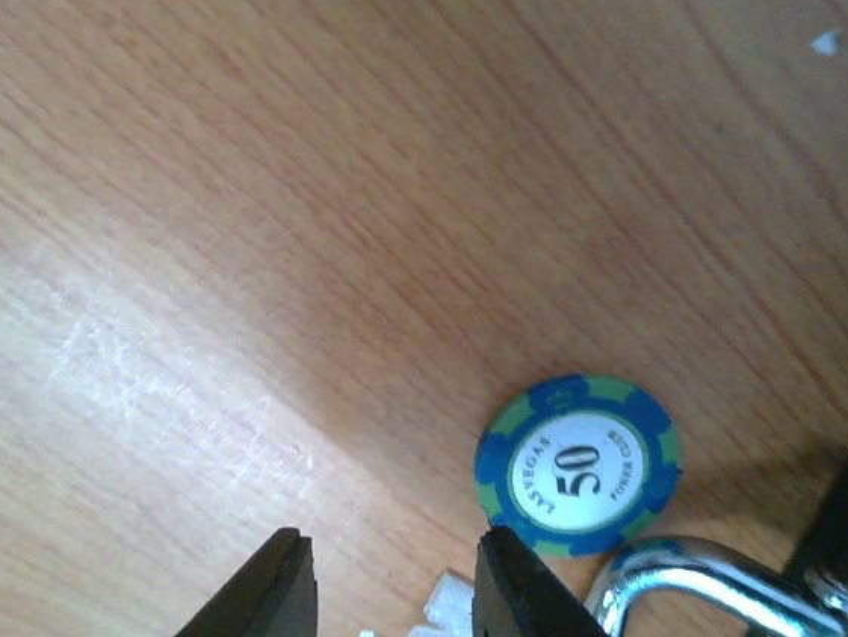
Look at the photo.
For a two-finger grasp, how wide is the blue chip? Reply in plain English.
About 4.0 cm, judging by the image.
